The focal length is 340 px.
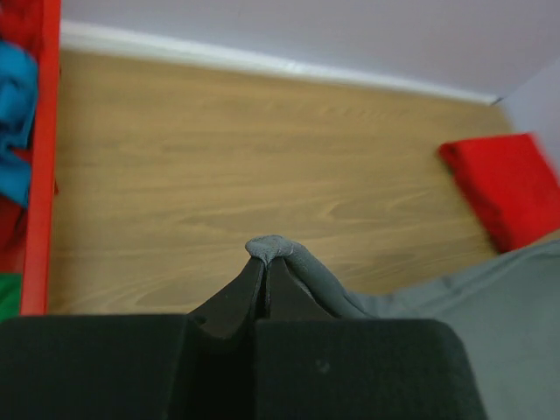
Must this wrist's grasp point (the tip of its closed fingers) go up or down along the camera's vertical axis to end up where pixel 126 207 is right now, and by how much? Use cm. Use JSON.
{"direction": "up", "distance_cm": 2.5}

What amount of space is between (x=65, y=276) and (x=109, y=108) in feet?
0.642

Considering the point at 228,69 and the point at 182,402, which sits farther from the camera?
the point at 228,69

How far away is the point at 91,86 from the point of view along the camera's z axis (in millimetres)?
387

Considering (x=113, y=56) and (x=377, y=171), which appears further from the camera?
(x=377, y=171)

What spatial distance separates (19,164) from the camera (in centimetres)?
26.9

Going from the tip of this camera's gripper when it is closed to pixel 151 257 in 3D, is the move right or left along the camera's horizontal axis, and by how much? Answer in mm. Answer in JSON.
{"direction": "left", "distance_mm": 121}

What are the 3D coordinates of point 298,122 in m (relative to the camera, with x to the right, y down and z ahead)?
(0.024, -0.131, 0.492)

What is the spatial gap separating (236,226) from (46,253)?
18.9 centimetres

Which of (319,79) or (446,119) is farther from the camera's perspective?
(446,119)

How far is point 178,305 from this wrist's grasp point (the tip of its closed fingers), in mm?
208

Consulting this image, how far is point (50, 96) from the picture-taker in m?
0.280

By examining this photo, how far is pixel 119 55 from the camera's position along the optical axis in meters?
0.421

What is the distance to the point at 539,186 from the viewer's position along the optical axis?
2.060ft

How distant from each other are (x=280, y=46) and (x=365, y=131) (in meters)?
0.184

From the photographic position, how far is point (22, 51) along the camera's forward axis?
0.259 metres

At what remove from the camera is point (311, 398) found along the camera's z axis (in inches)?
1.13

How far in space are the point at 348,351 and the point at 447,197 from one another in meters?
0.586

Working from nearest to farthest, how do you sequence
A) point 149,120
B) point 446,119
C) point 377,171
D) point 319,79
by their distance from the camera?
point 149,120 → point 377,171 → point 319,79 → point 446,119

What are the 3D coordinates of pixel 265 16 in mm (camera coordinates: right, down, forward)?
(-23, -272, 467)

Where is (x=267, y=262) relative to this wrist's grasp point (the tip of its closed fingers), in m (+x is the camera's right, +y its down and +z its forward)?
(0.001, -0.001, -0.022)

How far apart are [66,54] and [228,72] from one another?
197 mm

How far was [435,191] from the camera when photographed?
0.547 m

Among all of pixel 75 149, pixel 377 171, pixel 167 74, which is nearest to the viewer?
pixel 75 149

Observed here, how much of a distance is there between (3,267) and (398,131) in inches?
21.69

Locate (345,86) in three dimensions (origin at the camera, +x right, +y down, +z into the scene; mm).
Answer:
(106, -215, 573)

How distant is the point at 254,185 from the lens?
0.415 m
